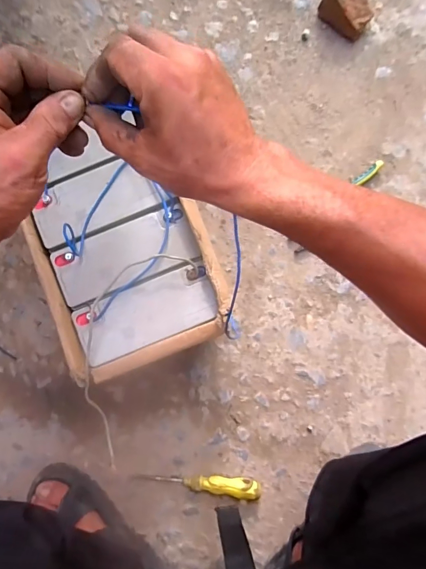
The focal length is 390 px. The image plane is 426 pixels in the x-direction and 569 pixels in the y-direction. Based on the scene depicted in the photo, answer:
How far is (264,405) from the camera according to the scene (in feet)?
2.073

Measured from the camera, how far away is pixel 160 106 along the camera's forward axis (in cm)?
23.8

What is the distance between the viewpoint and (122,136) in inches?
10.72

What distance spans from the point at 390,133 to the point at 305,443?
1.762ft

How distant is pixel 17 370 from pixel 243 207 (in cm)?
53.7

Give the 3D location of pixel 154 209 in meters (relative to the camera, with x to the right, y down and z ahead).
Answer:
(-0.073, -0.092, 0.485)

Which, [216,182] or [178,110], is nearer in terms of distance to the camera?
[178,110]

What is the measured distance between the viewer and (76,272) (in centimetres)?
46.7

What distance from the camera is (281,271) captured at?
25.99 inches

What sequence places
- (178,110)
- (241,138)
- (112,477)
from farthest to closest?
(112,477) > (241,138) > (178,110)

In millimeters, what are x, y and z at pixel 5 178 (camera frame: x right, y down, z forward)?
(-131, -66, 242)

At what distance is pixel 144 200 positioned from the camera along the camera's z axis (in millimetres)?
482

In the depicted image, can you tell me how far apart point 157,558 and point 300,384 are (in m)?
0.354

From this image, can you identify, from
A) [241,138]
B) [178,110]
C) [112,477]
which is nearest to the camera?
[178,110]

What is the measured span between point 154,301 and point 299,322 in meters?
0.287

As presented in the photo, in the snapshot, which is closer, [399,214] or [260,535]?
[399,214]

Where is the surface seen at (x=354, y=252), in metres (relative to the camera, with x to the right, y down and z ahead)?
(0.092, -0.020, 0.263)

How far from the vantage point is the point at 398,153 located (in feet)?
2.267

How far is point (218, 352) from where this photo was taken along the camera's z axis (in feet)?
2.099

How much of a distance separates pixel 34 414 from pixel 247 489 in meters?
0.368

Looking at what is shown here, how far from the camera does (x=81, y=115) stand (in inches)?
11.04

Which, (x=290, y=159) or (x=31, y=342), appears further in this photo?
(x=31, y=342)

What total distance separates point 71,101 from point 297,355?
50.5 cm
